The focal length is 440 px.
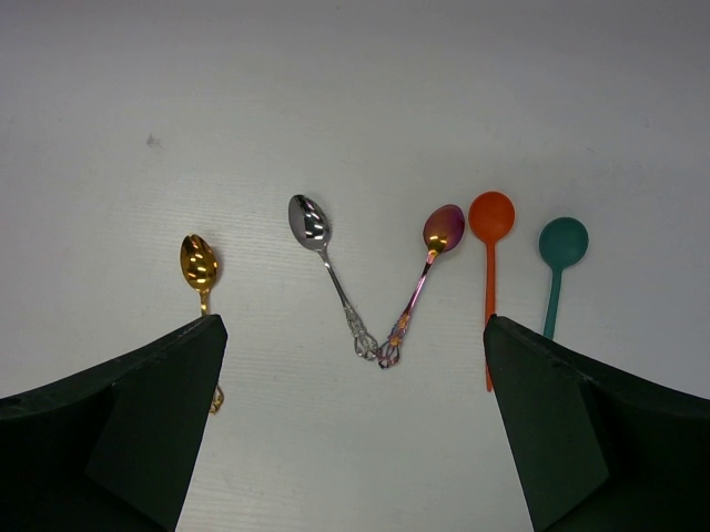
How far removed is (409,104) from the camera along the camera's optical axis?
431 millimetres

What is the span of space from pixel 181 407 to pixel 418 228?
1.046ft

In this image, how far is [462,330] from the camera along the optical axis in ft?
1.265

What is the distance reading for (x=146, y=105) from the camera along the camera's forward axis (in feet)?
1.496

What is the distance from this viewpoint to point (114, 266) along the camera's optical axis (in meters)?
0.424

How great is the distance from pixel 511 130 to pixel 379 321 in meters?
0.223

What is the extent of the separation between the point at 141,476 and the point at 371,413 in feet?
0.995

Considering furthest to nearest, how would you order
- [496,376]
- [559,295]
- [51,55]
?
1. [51,55]
2. [559,295]
3. [496,376]

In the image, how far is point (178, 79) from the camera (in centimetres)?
45.9

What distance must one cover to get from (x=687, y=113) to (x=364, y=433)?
42.1 cm

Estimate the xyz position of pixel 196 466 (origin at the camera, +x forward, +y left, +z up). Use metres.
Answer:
(0.381, 0.136, -0.178)

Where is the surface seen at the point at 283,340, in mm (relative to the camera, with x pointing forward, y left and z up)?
(397, 61, -69)

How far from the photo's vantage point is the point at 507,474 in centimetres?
36.0

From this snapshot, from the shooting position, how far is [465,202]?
0.408 meters

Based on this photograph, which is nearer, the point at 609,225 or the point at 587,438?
the point at 587,438

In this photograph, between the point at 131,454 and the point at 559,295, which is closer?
the point at 131,454

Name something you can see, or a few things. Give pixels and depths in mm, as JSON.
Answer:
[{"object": "white table", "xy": [355, 100], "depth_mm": 437}, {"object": "purple-tinted spoon", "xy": [443, 229], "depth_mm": 389}, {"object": "orange spoon", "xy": [490, 216], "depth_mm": 389}, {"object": "gold spoon", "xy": [200, 263], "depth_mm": 398}, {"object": "silver spoon", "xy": [310, 221], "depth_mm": 396}, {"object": "teal spoon", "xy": [563, 242], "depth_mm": 379}]

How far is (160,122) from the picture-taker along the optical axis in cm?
45.1
